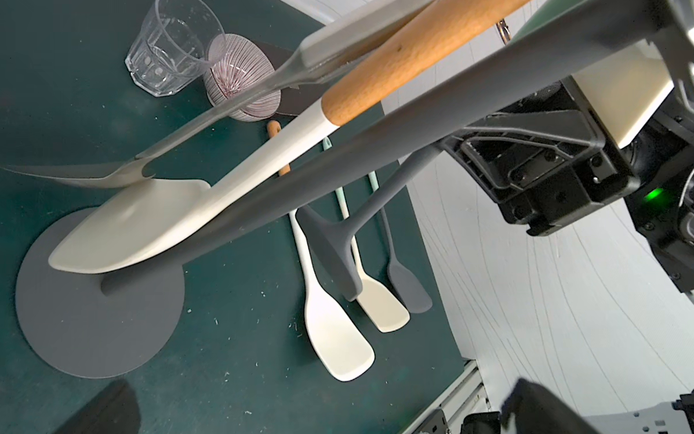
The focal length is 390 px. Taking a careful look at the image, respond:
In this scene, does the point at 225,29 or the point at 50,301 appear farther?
the point at 225,29

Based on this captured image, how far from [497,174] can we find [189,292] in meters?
0.323

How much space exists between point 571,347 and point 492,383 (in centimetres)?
17.6

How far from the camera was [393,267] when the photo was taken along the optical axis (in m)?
0.709

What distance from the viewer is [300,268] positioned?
53.6 cm

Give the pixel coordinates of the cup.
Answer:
(173, 39)

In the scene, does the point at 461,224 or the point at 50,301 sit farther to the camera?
the point at 461,224

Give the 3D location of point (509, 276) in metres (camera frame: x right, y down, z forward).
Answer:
(0.328, 0.108, 0.825)

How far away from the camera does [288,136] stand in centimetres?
17.5

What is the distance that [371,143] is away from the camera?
0.173 metres

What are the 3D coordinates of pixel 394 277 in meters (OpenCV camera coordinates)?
(0.080, 0.094, 0.693)

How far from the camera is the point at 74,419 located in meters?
0.079

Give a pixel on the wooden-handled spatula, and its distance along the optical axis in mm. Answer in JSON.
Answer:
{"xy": [486, 10], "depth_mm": 121}

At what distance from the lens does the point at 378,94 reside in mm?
150

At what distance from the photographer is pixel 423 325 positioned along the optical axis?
75.0 centimetres

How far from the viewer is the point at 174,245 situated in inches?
10.18

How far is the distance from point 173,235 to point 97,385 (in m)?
0.173

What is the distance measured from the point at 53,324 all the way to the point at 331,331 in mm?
307

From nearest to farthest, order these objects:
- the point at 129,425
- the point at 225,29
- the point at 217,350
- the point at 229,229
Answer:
the point at 129,425 → the point at 229,229 → the point at 217,350 → the point at 225,29
